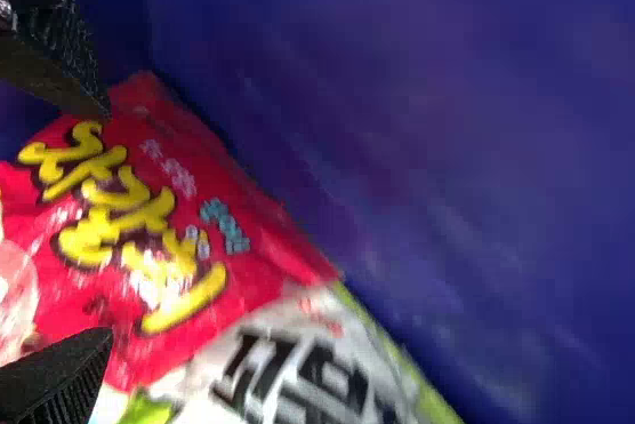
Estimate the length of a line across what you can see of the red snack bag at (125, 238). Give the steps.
Actual size: about 12.6 cm
Edges: (39, 288), (241, 172)
Apparent size = sqrt((241 - 39)^2 + (288 - 172)^2) = 233 px
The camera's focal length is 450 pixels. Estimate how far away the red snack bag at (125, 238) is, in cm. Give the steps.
Distance from the camera = focal length * actual size / apparent size = 450 * 12.6 / 233 = 24.3 cm
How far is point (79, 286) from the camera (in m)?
0.21
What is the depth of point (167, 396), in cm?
22.7
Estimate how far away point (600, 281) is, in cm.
15.0
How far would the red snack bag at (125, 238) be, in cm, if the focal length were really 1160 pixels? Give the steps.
Distance from the camera = focal length * actual size / apparent size = 1160 * 12.6 / 233 = 62.7 cm
